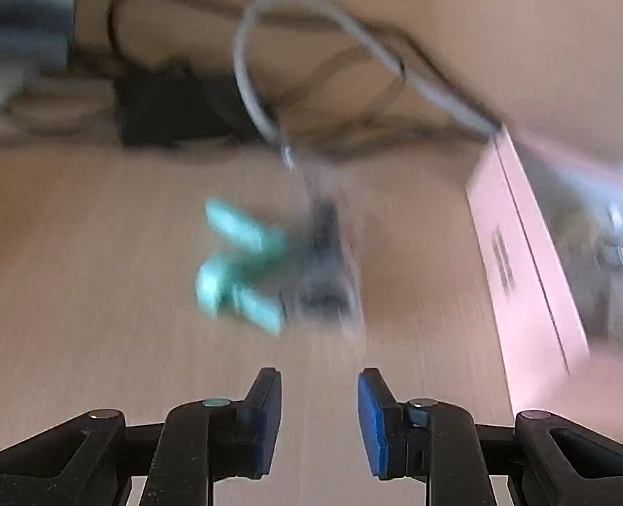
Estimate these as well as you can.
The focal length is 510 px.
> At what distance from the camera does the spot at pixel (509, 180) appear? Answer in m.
0.32 metres
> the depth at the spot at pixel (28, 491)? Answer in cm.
6 centimetres
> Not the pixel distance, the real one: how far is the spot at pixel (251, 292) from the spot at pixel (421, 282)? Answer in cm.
12 centimetres
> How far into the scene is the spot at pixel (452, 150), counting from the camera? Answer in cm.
44 centimetres
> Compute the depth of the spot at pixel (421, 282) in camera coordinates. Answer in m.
0.32 metres
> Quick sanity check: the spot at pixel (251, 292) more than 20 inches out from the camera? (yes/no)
no
